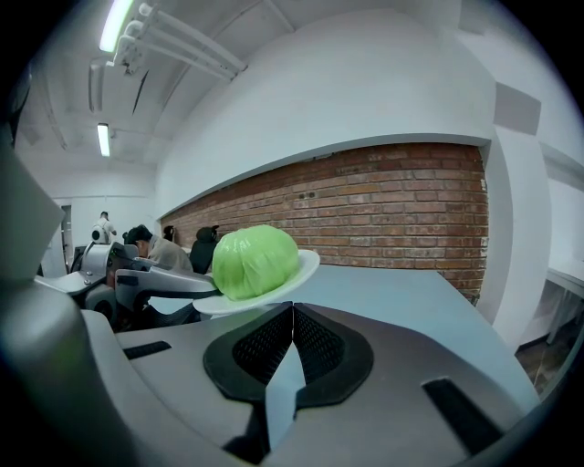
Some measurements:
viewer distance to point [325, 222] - 80 centimetres.
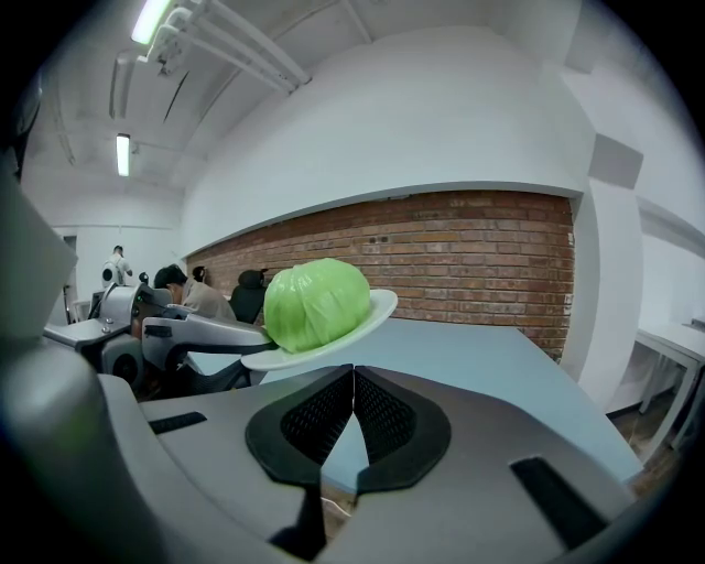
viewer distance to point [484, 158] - 52 centimetres.
